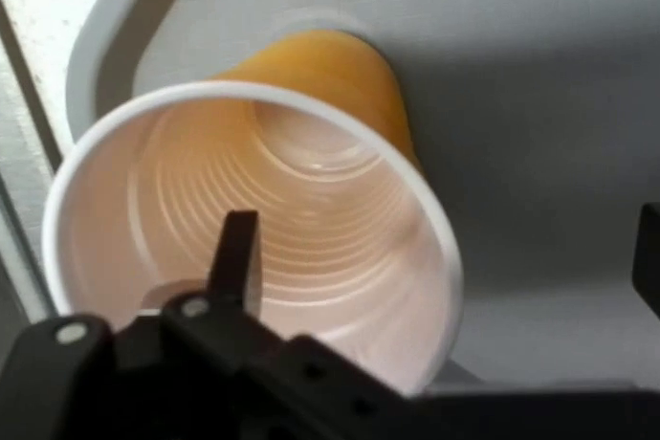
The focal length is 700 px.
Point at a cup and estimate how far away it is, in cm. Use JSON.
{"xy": [275, 138], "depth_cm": 25.2}
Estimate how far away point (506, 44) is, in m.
0.241
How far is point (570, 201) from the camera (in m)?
0.259
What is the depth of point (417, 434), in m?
0.078
